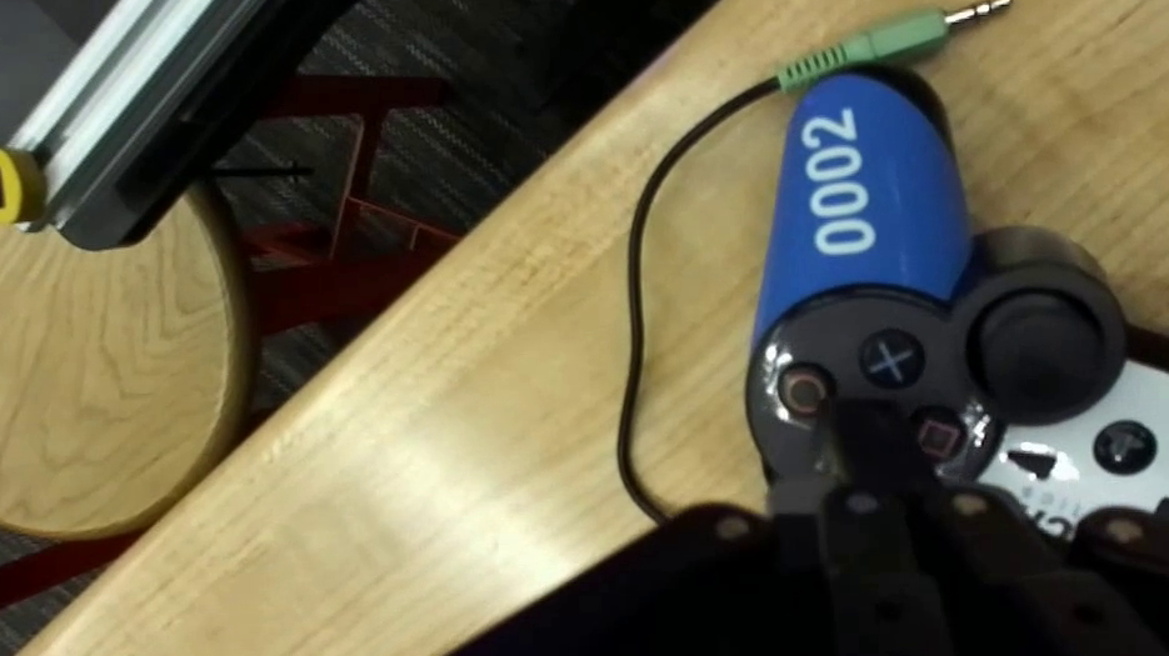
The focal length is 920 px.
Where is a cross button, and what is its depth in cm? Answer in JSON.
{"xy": [893, 357], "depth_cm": 15.8}
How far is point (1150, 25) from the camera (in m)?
0.189
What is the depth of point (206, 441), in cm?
60.9
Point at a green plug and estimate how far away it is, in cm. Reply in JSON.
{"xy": [862, 50], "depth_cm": 19.2}
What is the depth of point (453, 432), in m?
0.239
